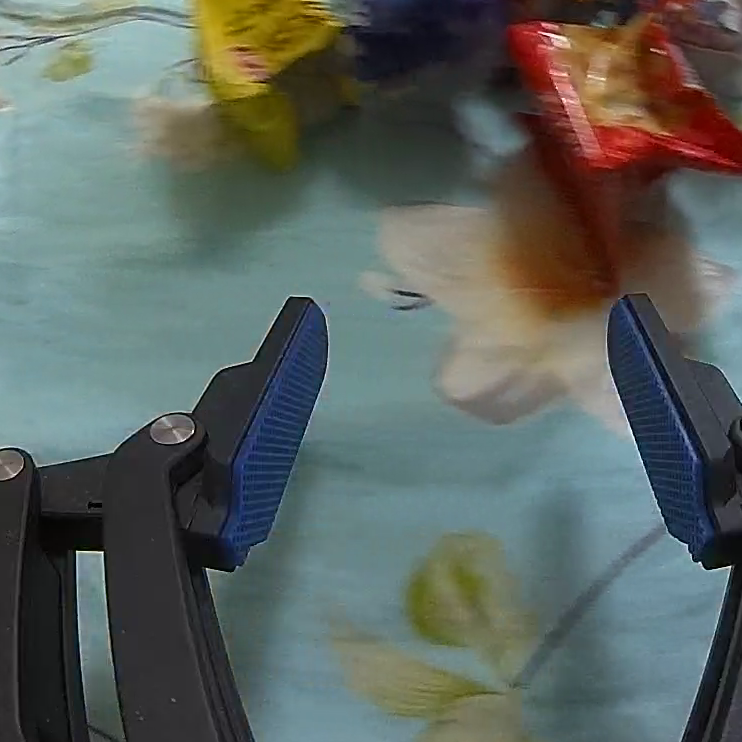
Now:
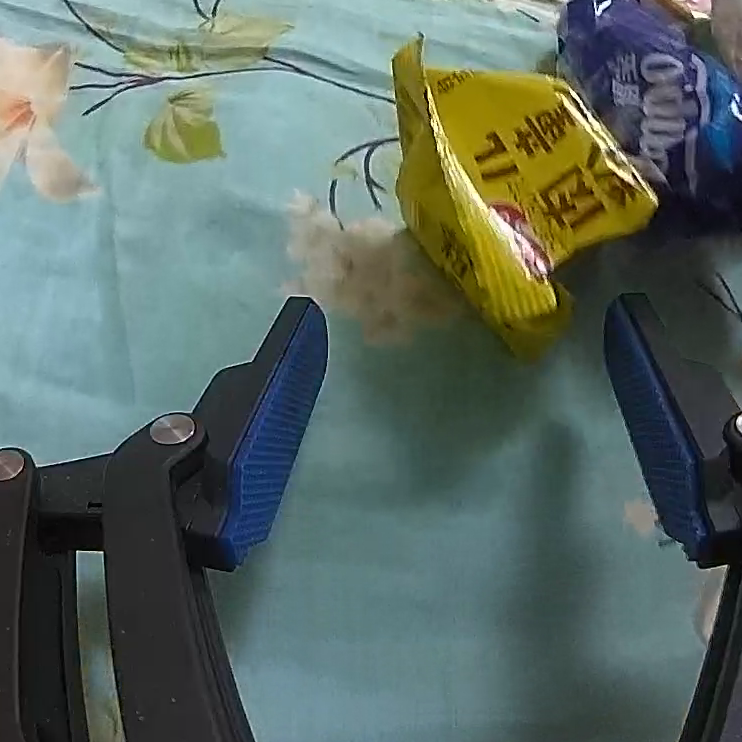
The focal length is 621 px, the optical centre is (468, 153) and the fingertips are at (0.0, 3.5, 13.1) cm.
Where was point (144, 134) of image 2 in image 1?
[44, 69]
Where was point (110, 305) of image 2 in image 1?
[13, 165]
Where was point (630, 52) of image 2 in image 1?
out of view
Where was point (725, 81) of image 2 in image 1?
out of view
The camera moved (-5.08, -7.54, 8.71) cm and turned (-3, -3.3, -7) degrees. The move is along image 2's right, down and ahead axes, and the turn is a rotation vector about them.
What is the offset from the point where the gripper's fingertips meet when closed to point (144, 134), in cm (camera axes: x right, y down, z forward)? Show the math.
Same point in image 1: (44, 69)
Lens distortion: too large to triangulate
Depth ~ 15.5 cm
Right of the camera ~ -9.0 cm
Down from the camera ~ -0.5 cm
From the fingertips = (right, down, depth) - fingertips = (-9.0, -0.5, 15.5) - (0.0, 3.5, 13.1) = (-9.0, -4.0, 2.4) cm
Between the fingers? no
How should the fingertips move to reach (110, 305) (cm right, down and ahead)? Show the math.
Same point in image 1: (13, 165)
Lens distortion: too large to triangulate
Depth ~ 12.3 cm
Right of the camera ~ -8.3 cm
Down from the camera ~ 3.5 cm
From the fingertips = (right, down, depth) - fingertips = (-8.3, 3.5, 12.3) - (0.0, 3.5, 13.1) = (-8.3, 0.0, -0.8) cm
Between the fingers? no
